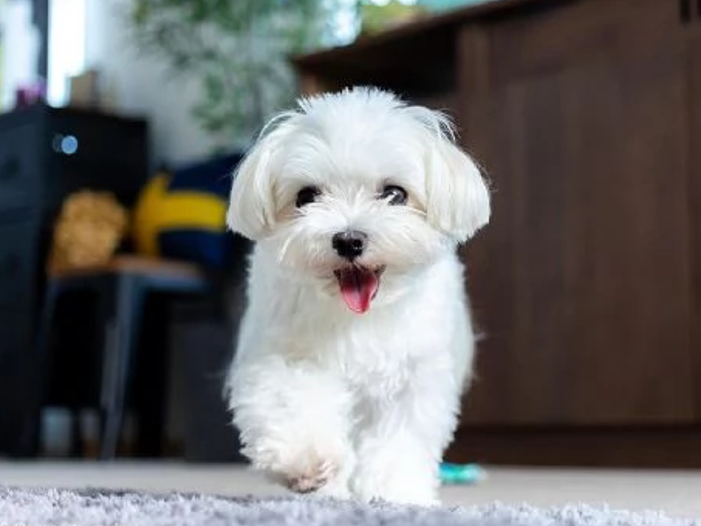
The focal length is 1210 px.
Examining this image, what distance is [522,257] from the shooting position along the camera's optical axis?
298cm

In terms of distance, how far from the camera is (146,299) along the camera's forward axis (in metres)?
3.88

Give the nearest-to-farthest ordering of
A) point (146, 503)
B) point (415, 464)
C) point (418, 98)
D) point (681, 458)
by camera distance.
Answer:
point (146, 503), point (415, 464), point (681, 458), point (418, 98)

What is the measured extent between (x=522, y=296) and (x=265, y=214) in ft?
4.67

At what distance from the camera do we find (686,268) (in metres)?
2.67

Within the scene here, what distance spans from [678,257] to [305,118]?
1287mm

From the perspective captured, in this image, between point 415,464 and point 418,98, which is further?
point 418,98

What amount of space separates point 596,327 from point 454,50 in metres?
0.97

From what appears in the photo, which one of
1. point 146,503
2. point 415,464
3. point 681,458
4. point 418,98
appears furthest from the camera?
point 418,98

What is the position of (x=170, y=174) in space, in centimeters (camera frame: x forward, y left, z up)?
(382, 57, 28)

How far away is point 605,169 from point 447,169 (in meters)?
1.28

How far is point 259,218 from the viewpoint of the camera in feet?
5.47

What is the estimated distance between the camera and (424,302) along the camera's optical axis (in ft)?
5.63

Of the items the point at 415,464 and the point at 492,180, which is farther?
the point at 492,180

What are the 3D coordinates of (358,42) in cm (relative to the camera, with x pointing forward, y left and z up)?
(333, -2, 61)

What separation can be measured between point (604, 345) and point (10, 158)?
215 centimetres

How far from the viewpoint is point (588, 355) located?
285 cm

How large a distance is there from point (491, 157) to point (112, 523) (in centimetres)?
210

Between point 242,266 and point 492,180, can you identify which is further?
point 242,266

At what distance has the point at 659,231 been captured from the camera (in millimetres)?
2720

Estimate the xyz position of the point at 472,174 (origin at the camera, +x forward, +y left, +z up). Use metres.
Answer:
(1.66, -0.17, 0.12)

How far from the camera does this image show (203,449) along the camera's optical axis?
10.8ft

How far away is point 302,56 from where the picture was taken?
3455mm
